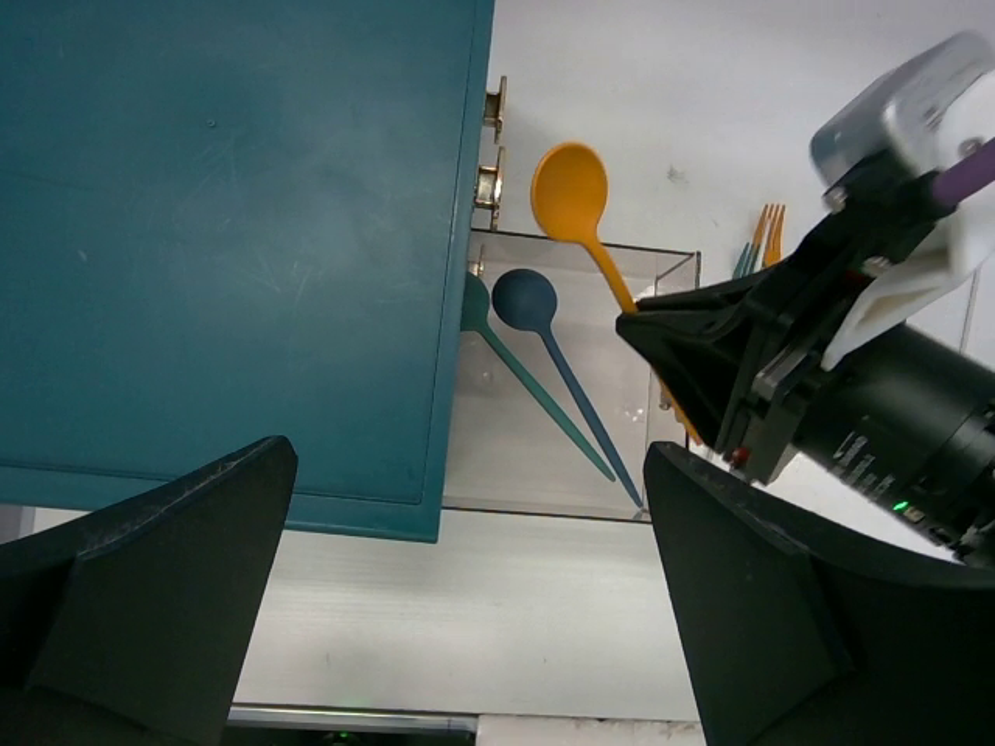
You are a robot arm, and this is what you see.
Q1. If the photo is rotated 180 degrees, on which side of the teal boxy chest at pixel column 233, row 233 does the blue spoon at pixel column 527, row 296 appear, left or right?
A1. Left

Q2. Would a camera move just long enough to touch the blue spoon at pixel column 527, row 296 be too short to touch the teal boxy chest at pixel column 233, row 233?
A2. No

Q3. Which way would a fan aimed from the blue spoon at pixel column 527, row 296 at the teal boxy chest at pixel column 233, row 233 push the air, right or left as seen by the camera?
A3. Left

